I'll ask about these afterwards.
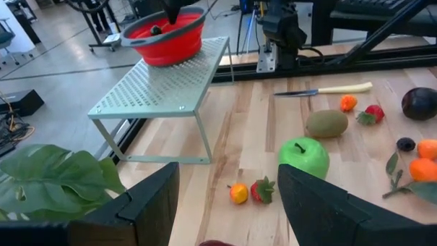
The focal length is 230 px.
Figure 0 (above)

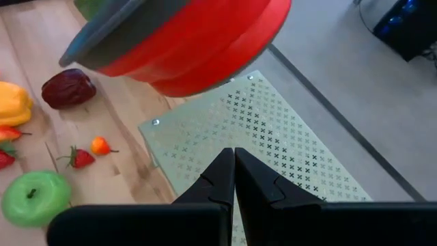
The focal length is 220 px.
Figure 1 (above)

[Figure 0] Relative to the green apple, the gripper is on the left.
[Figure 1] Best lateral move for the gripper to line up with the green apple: left.
